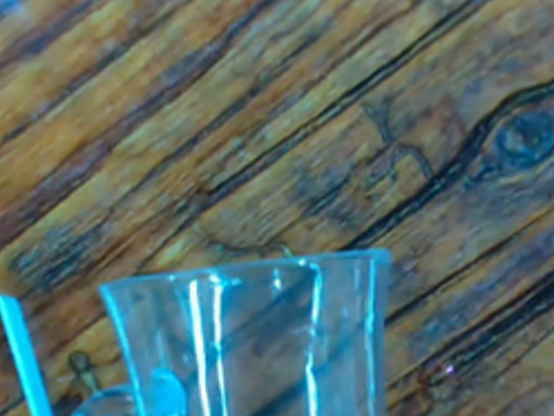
what is distance of the spot at (220, 233) to the camera
(Unit: centimeters) Leave out the unit.
36.4
Tell me if the spot at (253, 238) is beyond 50 centimeters from the camera.
nope
Could you work out the distance between the spot at (371, 401) and the spot at (54, 81) in centimeters? Leave out the unit.
16.6
Need depth of the spot at (371, 401) from the camera. (Unit: centimeters) Leave out the unit.
34.7
Are the camera and the spot at (351, 36) separated by more than 65 centimeters?
nope
At what distance from the camera does the spot at (436, 57) appear in centimeters? Leave out the unit.
36.4
Say the depth of the spot at (54, 81). (Unit: centimeters) Leave out the unit.
38.0
